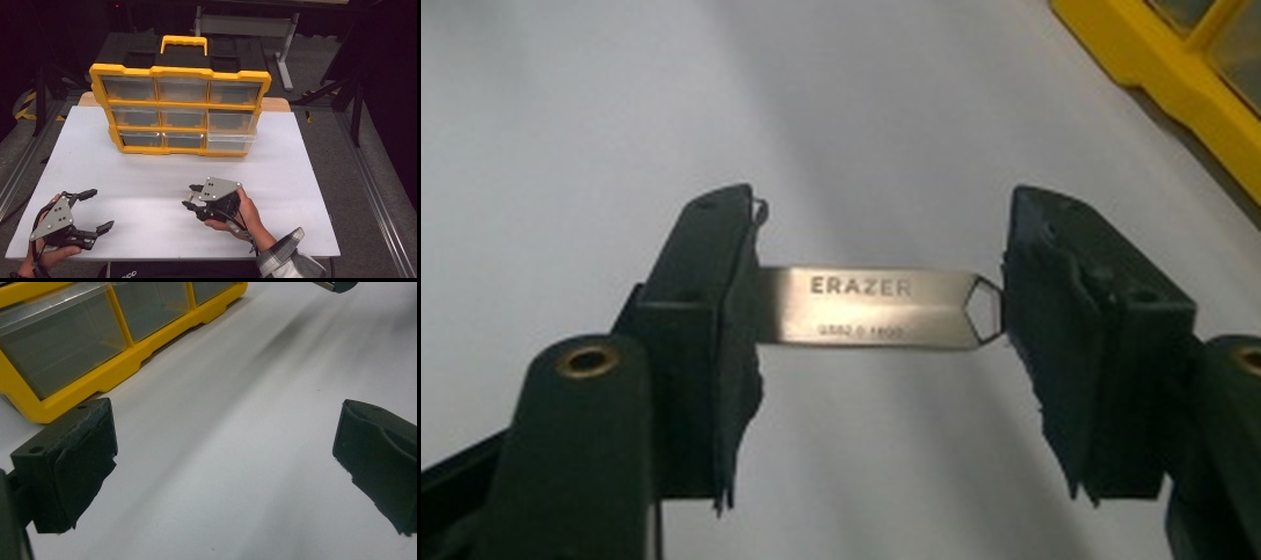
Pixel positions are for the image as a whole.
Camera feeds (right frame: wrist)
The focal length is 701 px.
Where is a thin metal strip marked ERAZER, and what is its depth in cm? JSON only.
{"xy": [873, 303], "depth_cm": 8.8}
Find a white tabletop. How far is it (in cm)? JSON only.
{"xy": [464, 101], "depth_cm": 21.5}
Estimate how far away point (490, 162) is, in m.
0.203
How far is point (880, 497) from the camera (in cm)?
16.3
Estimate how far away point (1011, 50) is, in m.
0.277
